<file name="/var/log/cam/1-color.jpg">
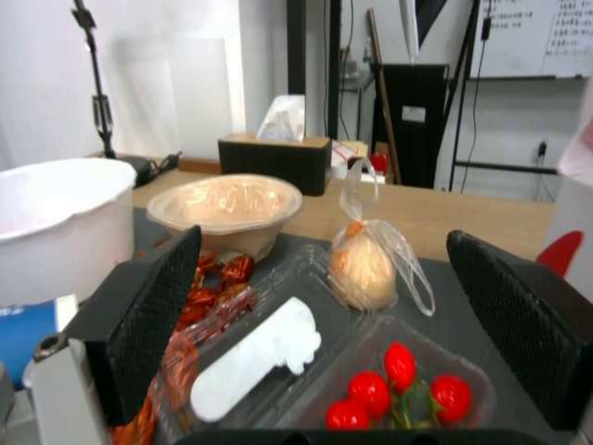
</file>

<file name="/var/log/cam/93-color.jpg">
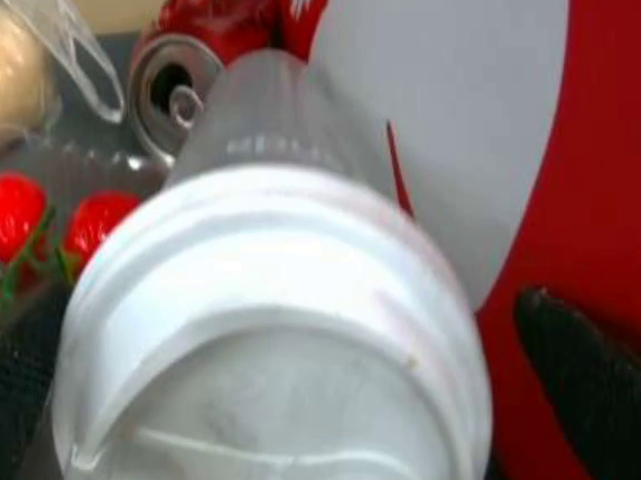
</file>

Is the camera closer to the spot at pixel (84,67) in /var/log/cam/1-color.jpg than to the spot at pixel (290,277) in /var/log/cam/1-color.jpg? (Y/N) N
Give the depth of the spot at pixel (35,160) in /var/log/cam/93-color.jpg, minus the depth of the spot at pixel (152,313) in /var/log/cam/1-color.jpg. 15.1 cm
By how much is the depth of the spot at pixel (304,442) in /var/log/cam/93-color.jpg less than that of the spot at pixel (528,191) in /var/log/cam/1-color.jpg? 219.6 cm
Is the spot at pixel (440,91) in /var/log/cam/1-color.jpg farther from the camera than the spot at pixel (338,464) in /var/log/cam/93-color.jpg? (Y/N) Y
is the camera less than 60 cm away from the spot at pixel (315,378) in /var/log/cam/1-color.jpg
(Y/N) Y
